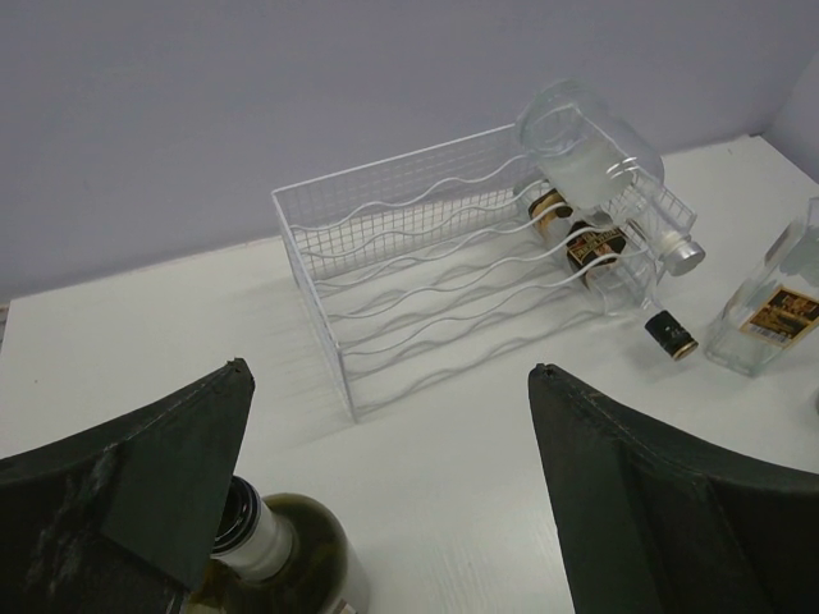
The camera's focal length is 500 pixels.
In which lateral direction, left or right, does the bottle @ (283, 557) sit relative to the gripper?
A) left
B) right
A
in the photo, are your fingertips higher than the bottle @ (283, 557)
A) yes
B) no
A
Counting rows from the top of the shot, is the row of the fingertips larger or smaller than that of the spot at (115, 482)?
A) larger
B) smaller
B
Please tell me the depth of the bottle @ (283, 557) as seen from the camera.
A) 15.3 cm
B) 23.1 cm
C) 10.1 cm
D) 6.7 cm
B
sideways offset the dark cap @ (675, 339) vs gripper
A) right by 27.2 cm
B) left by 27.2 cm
A
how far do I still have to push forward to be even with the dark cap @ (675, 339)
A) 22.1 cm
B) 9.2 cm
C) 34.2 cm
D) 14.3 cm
A
